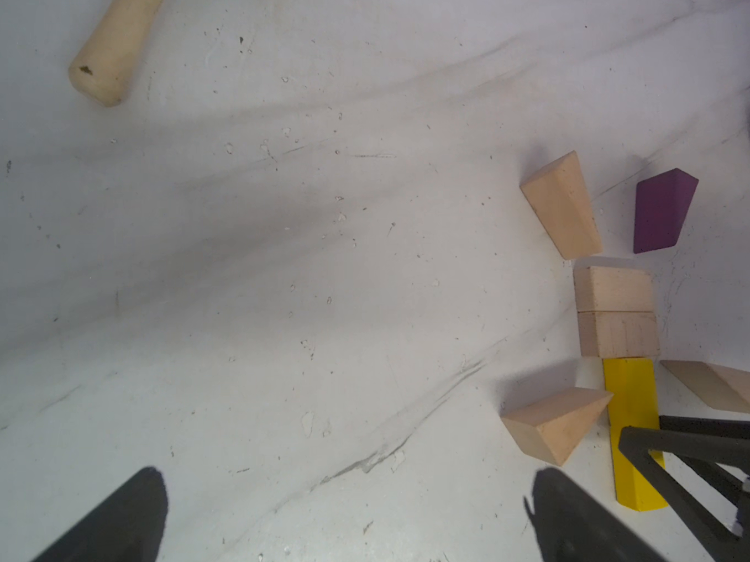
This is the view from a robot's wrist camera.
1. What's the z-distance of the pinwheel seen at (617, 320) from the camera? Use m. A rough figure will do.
Roughly 0.26 m.
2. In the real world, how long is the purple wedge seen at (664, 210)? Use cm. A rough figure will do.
Roughly 6 cm.
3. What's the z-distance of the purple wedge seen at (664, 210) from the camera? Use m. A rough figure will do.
Roughly 0.28 m.
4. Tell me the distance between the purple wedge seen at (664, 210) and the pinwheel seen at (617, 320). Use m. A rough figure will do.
Roughly 0.09 m.
